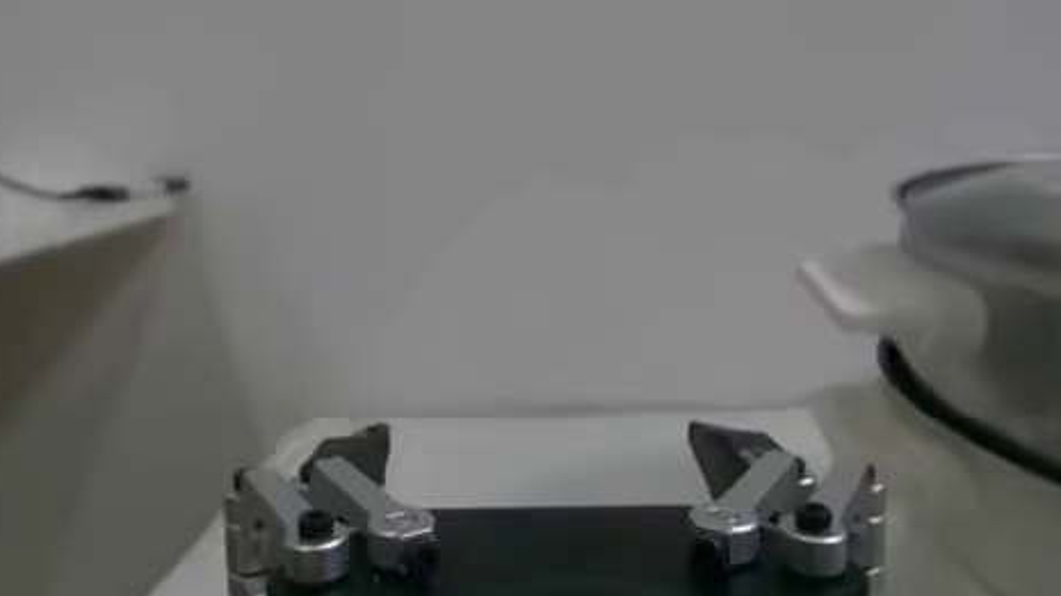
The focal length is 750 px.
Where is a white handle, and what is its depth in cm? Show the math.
Position in the image: (884, 295)
Endpoints: (801, 263), (984, 327)
Size in pixels = √((984 - 801)² + (327 - 263)²) = 194 px
Physical size ≈ 7.3 cm
Depth = focal length · physical size / size in pixels = 750 · 7.3 / 194 = 28.2 cm
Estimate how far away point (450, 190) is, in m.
0.624
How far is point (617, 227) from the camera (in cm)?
61.4
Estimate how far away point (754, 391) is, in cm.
62.9
